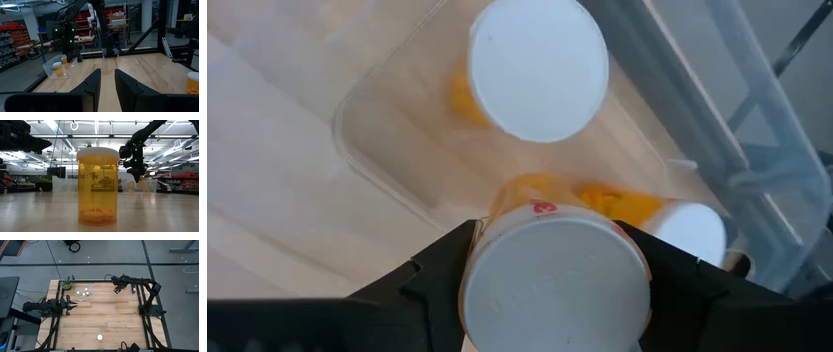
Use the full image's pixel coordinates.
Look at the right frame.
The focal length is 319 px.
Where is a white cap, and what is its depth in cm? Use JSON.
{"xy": [554, 283], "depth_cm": 7.4}
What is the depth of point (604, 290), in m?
0.074
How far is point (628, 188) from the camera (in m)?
0.208
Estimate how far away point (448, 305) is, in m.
0.073
